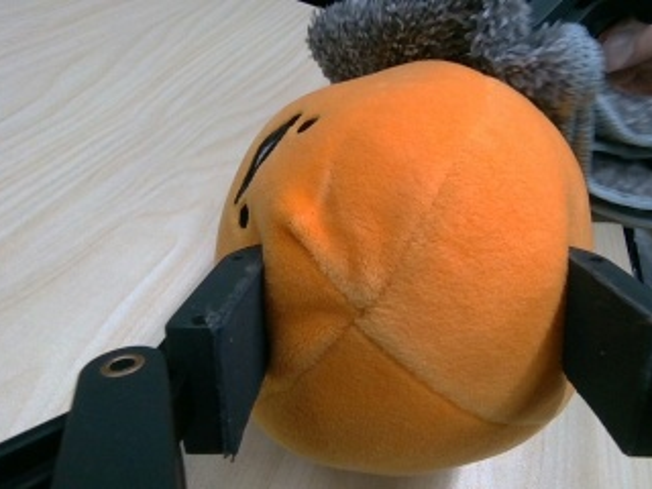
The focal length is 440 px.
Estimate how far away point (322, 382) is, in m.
0.08
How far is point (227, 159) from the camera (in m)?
0.25
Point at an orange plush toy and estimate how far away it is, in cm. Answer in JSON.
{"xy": [408, 198], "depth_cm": 7.6}
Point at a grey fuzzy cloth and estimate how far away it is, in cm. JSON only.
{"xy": [369, 35], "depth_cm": 14.9}
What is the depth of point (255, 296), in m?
0.08
